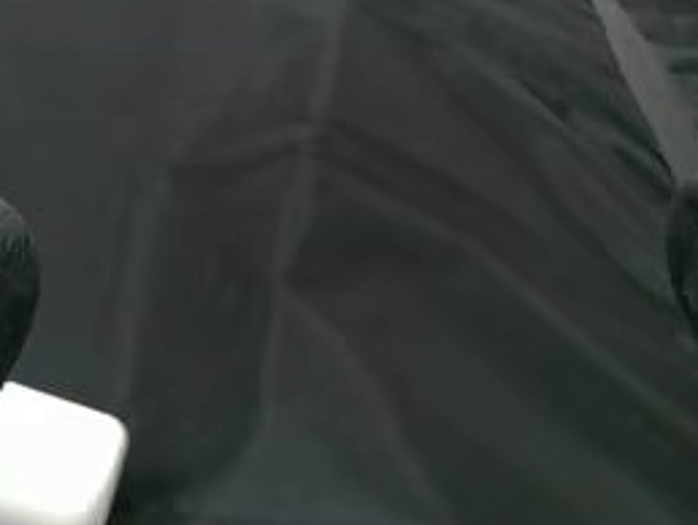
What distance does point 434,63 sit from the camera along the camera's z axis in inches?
15.91

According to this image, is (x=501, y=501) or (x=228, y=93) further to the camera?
(x=228, y=93)

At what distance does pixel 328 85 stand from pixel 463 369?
0.451ft

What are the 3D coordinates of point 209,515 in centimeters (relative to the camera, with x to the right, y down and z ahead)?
(-2.4, 4.3, 19.3)

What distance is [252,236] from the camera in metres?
0.27

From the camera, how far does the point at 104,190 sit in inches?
10.43

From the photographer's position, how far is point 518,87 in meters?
0.42

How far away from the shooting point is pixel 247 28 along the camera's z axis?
0.38 meters

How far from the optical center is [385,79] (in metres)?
0.37

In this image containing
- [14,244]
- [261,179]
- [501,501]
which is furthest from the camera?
[261,179]

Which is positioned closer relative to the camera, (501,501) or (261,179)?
(501,501)

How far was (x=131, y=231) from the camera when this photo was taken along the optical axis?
10.02 inches

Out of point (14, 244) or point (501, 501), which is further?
point (501, 501)

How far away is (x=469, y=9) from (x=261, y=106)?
0.21 metres

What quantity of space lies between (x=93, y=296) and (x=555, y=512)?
0.10 m

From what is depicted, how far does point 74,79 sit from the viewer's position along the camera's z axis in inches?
12.12

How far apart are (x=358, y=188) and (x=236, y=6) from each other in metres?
0.12

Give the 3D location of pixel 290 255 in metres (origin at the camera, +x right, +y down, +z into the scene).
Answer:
(-0.015, -0.002, 0.267)

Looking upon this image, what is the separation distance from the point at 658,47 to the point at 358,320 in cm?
34.1

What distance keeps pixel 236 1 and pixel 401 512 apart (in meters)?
0.24

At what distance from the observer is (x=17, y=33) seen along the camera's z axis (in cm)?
32.3

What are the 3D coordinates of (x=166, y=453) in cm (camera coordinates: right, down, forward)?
(-3.3, 3.4, 20.1)

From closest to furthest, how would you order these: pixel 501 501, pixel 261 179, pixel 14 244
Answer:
pixel 14 244, pixel 501 501, pixel 261 179
